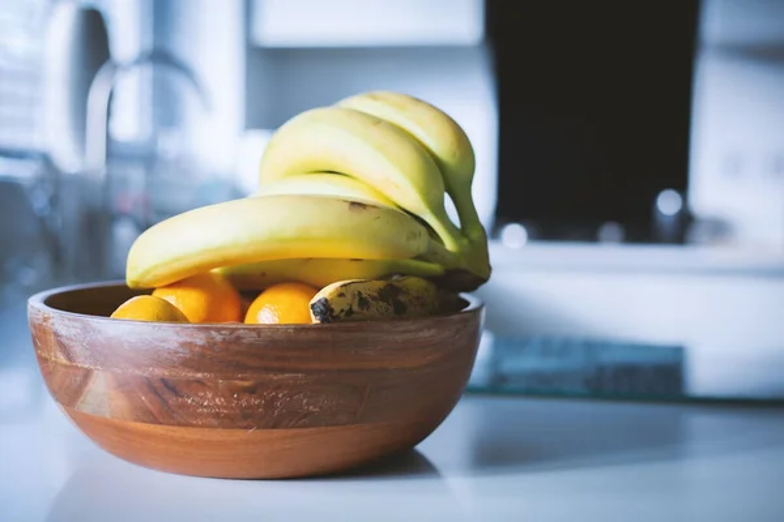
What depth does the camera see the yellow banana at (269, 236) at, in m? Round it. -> Approximately 0.77 m.
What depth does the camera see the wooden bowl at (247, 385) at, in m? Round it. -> Approximately 0.73 m.
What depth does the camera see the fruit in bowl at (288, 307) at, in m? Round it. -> Approximately 0.79 m.
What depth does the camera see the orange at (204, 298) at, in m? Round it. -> Approximately 0.81 m.
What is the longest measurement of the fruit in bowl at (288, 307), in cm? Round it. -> I'd say 27 cm.
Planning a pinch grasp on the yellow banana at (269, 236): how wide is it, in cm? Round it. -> About 4 cm, judging by the image.
